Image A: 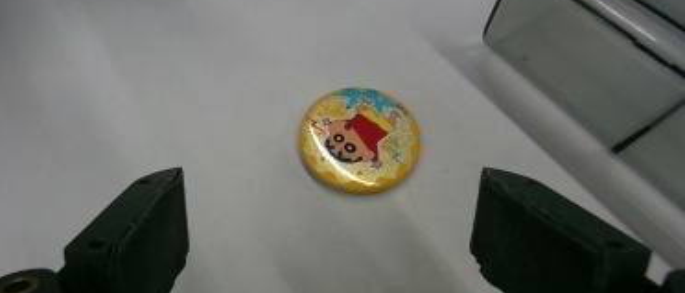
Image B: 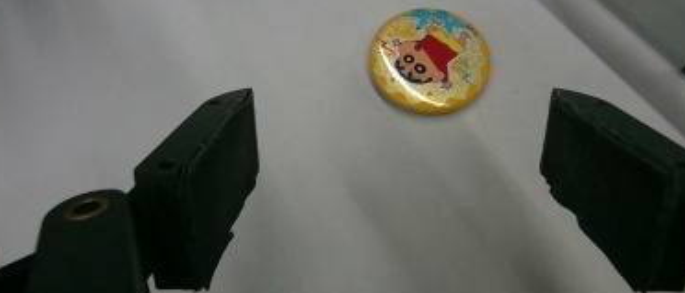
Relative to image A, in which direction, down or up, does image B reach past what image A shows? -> Down
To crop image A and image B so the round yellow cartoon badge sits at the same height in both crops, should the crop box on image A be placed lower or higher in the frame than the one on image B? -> Lower
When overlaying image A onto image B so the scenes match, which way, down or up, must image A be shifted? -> Up
